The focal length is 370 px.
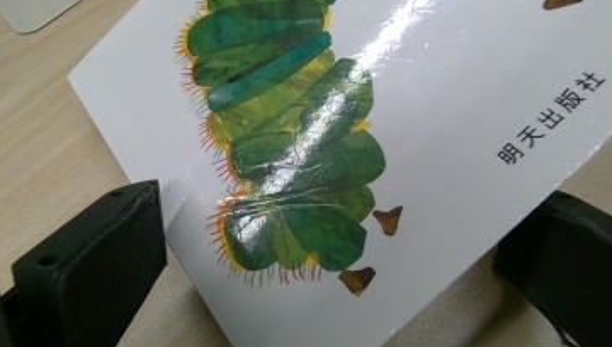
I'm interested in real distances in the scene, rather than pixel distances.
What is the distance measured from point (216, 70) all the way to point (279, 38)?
0.068 ft

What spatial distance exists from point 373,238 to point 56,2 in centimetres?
18.4

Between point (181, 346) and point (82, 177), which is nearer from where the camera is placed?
point (181, 346)

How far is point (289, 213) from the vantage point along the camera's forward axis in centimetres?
9.1

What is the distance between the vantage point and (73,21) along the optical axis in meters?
0.164

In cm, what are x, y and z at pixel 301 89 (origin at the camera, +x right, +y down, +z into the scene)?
(-0.1, -2.3, 10.0)

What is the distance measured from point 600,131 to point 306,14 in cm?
7.7

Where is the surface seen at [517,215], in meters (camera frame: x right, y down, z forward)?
(0.041, 0.008, 0.071)

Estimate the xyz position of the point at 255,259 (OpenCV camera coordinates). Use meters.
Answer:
(-0.012, 0.021, 0.091)

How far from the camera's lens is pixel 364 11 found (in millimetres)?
101

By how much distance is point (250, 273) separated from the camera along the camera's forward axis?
90 millimetres

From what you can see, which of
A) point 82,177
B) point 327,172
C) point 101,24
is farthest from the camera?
point 101,24

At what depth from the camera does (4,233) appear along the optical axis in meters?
0.122

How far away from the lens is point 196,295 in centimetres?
10.5

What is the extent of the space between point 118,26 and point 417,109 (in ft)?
0.349

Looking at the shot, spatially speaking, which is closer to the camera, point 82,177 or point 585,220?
point 585,220

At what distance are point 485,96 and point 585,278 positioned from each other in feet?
0.138

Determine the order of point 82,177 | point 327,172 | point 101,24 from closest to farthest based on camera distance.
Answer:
point 327,172 → point 82,177 → point 101,24

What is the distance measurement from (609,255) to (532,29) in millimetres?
53

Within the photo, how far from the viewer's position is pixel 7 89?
0.151 metres

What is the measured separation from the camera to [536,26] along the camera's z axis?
3.37 inches

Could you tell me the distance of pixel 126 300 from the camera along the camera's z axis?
2.94 inches

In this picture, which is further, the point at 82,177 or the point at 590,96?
the point at 82,177
